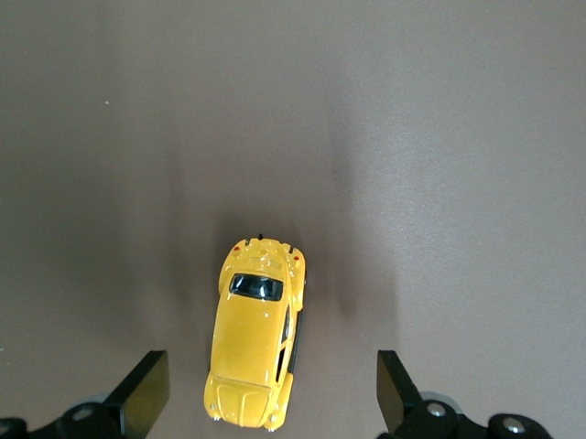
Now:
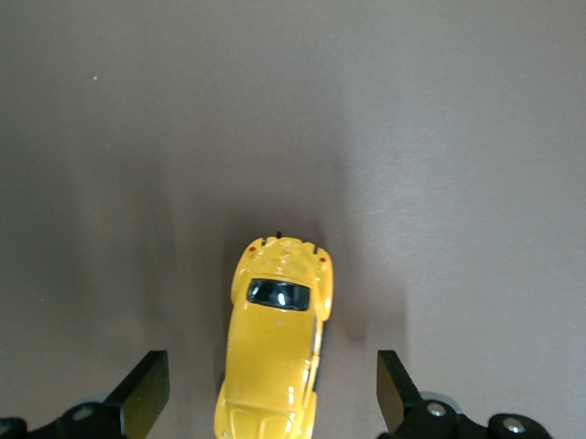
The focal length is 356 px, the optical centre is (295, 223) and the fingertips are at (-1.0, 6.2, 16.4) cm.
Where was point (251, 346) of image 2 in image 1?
[233, 331]
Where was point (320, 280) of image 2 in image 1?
[294, 275]
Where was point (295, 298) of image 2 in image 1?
[272, 291]
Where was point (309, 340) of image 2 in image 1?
[281, 327]
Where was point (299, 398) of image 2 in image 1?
[274, 376]
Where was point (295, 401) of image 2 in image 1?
[270, 378]
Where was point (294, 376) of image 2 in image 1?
[269, 357]
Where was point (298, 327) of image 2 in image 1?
[273, 315]
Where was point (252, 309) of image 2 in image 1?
[234, 299]
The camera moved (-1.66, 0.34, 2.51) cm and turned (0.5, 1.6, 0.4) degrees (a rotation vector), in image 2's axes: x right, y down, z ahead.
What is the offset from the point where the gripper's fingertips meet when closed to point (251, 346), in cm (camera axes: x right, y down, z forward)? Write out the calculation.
In image 1: (233, 331)
Lens distortion: small
Corrected for the turn = (233, 331) rotated by (-0.5, -1.6, -0.4) degrees = (223, 335)
Shift in x = 223 − 251 = -28 px
Pixels from centre = 223 − 295 = -72 px
Depth = (focal length × move right − pixels from centre × move ahead) / shift = (356 × (-1.66) − (-72) × 2.51) / (-28) = (-590.96 − (-180.72)) / (-28) = -410.24 / (-28) = 14.7 cm
Right of the camera = (x − centre x) × depth / focal length = (251 − 295) × 14.7 / 356 = -1.8 cm
Down from the camera = (y − centre y) × depth / focal length = (346 − 223) × 14.7 / 356 = 5.1 cm
Offset = (right, down, depth) − fingertips = (-1.8, 5.1, 14.7) − (-1.0, 6.2, 16.4) = (-0.8, -1.1, -1.7) cm
Between the fingers? maybe
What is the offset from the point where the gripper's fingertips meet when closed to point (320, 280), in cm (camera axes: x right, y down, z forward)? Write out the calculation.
In image 1: (294, 275)
Lens distortion: small
Corrected for the turn = (294, 275) rotated by (-0.5, -1.6, -0.4) degrees = (284, 278)
Shift in x = 284 − 320 = -36 px
Pixels from centre = 284 − 295 = -11 px
Depth = (focal length × move right − pixels from centre × move ahead) / shift = (356 × (-1.66) − (-11) × 2.51) / (-36) = (-590.96 − (-27.61)) / (-36) = -563.35 / (-36) = 15.6 cm
Right of the camera = (x − centre x) × depth / focal length = (320 − 295) × 15.6 / 356 = 1.1 cm
Down from the camera = (y − centre y) × depth / focal length = (280 − 223) × 15.6 / 356 = 2.5 cm
Offset = (right, down, depth) − fingertips = (1.1, 2.5, 15.6) − (-1.0, 6.2, 16.4) = (2.1, -3.7, -0.8) cm
Between the fingers? no
